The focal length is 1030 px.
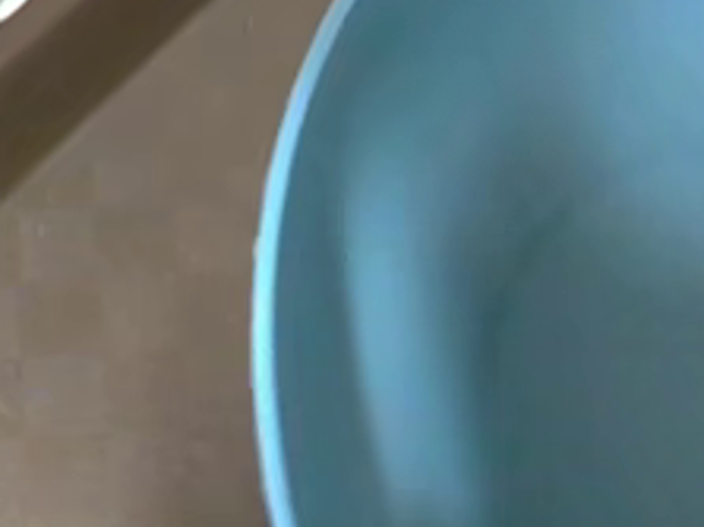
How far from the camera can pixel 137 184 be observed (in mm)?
169

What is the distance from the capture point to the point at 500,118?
0.551 feet

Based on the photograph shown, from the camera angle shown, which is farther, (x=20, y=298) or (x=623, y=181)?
(x=623, y=181)

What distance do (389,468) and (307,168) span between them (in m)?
0.045

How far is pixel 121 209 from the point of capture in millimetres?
167

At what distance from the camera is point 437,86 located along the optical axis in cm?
15.7

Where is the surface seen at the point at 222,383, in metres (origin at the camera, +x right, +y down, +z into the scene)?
(-0.021, 0.019, 0.160)

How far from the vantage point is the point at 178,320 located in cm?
16.2

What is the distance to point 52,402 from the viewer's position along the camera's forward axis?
0.497ft

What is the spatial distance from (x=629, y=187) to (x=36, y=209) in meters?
0.099

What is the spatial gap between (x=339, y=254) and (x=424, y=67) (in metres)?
0.031

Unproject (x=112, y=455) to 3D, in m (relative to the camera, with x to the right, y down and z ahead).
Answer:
(-0.036, 0.029, 0.151)

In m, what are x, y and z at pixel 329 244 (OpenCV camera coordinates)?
(-0.004, -0.002, 0.142)

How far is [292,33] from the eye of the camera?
188mm

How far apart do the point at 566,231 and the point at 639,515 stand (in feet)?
0.154

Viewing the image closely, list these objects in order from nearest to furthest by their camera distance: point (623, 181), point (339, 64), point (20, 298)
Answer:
point (339, 64) → point (20, 298) → point (623, 181)

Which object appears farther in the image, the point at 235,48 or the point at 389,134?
the point at 235,48

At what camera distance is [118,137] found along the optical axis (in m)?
0.172

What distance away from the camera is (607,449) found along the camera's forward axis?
0.165 m

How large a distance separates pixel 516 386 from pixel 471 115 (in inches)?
1.67

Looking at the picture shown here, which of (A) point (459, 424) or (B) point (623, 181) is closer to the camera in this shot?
(A) point (459, 424)

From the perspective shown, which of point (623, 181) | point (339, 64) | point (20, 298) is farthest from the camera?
point (623, 181)
